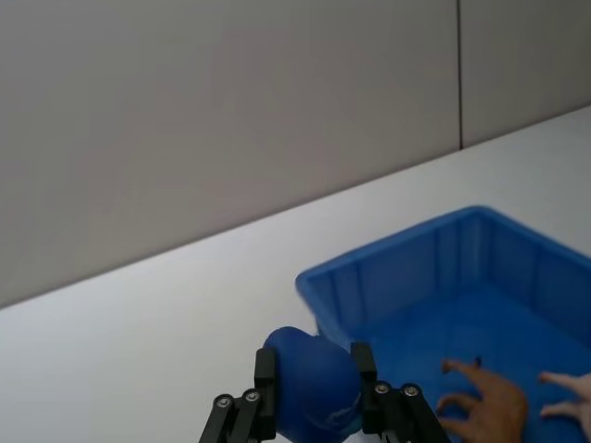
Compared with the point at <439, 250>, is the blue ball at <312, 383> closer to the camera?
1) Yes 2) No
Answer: 1) Yes
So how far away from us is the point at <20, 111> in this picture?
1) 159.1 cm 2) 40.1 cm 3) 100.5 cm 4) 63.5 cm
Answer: 2) 40.1 cm
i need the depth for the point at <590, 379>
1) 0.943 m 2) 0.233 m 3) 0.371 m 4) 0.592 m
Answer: 2) 0.233 m
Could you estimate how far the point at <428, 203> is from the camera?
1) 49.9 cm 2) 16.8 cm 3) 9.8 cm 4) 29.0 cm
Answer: 1) 49.9 cm
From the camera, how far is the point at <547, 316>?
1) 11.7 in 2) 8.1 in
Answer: 1) 11.7 in
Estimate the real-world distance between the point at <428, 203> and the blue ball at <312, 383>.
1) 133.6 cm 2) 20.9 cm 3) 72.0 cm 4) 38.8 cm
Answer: 4) 38.8 cm
